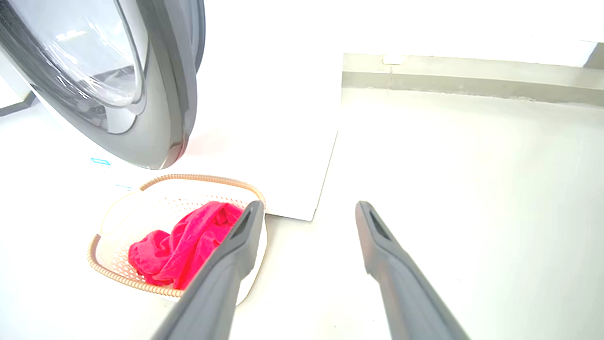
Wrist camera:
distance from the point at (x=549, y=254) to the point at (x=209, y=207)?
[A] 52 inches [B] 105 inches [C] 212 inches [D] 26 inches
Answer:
[D] 26 inches
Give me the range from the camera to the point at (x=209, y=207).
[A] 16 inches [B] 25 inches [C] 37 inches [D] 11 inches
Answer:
[A] 16 inches
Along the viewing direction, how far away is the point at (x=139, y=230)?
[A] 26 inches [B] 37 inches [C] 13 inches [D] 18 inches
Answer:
[D] 18 inches
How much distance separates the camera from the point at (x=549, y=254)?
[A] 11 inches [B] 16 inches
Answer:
[B] 16 inches
